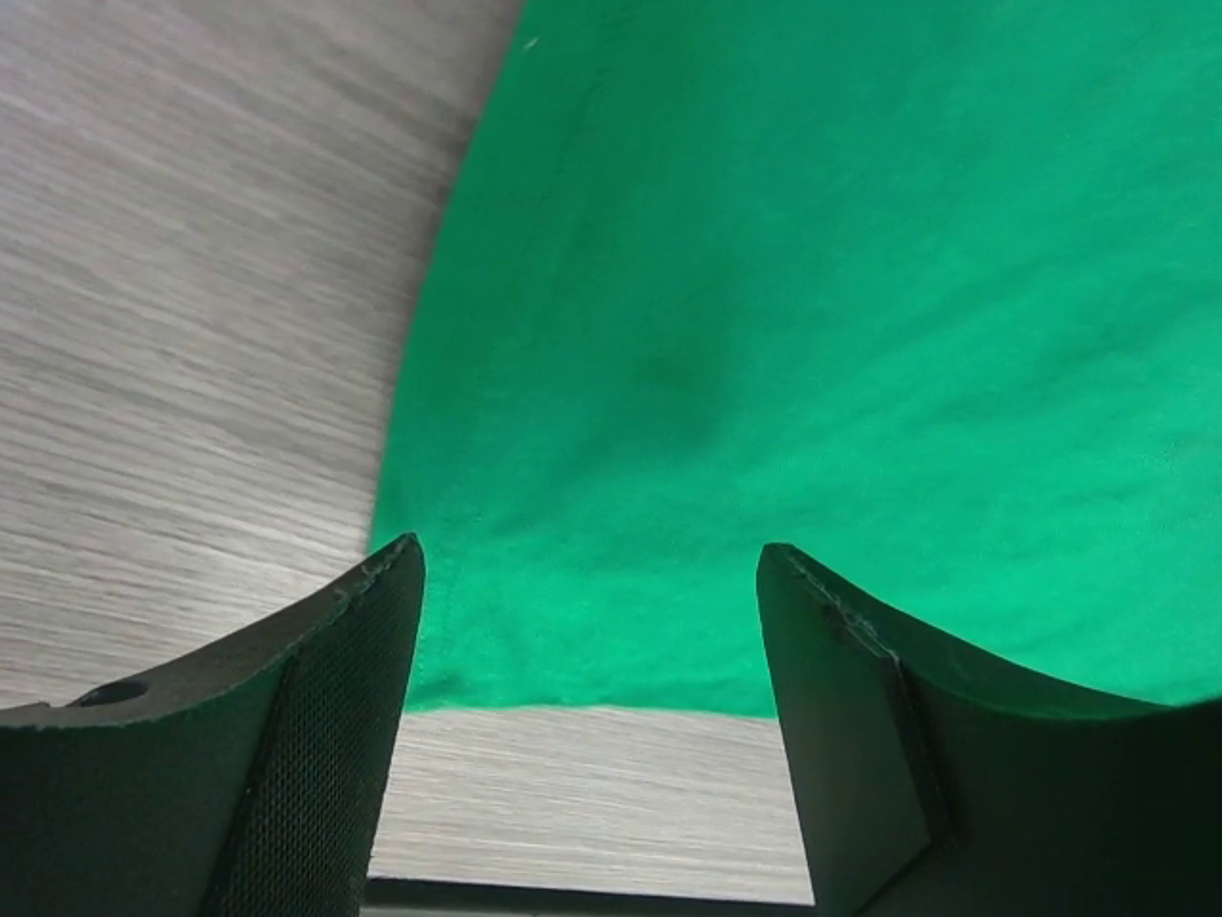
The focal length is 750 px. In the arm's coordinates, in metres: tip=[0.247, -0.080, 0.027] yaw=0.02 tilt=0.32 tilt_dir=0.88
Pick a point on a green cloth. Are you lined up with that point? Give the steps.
Green cloth: pixel (850, 281)
Going straight down, the gripper lands at: (579, 499)
Offset right in the picture: about 0.053 m
Offset up in the picture: about 0.046 m
Picture right, in the arm's axes = (cos(yaw), sin(yaw)) = (cos(0.02), sin(0.02)) = (1.000, 0.020)
Picture up, in the arm's axes = (-sin(yaw), cos(yaw)) = (-0.020, 1.000)
Move = offset right * picture right + offset up * picture up = 0.053 * (1.000, 0.020) + 0.046 * (-0.020, 1.000) = (0.052, 0.047) m
Goal = tip + move = (0.247, -0.080) + (0.052, 0.047) = (0.299, -0.033) m
Length of the move = sqrt(0.052^2 + 0.047^2) = 0.070 m
Lined up (within 0.02 m)? 0.070 >= 0.02, so no
